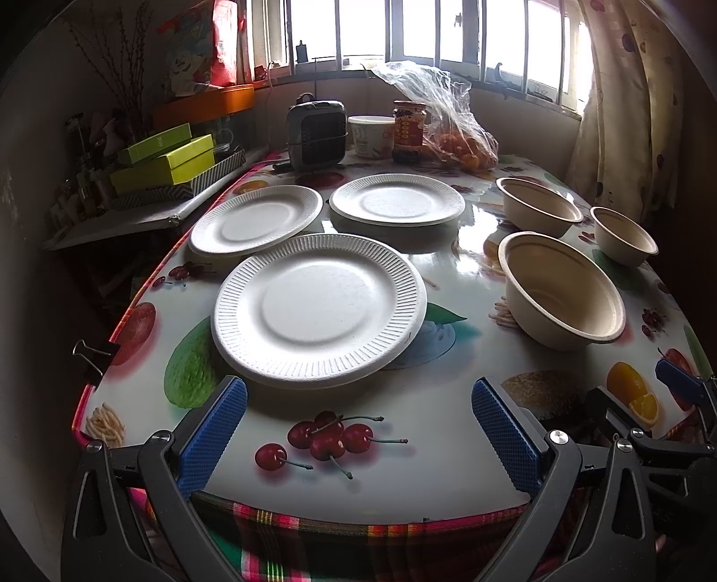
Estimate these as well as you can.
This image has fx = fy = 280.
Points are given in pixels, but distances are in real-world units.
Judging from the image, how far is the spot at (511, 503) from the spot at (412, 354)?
12.3 cm.
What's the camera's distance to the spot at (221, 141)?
57.2 cm.
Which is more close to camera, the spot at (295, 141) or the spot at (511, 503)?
The spot at (511, 503).
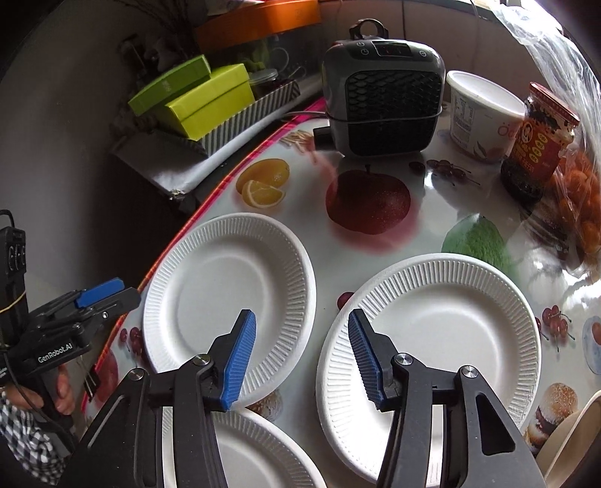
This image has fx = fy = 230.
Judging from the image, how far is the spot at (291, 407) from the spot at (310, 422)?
1.8 cm.
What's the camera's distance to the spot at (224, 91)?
30.0 cm.
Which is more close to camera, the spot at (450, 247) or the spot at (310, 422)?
The spot at (310, 422).
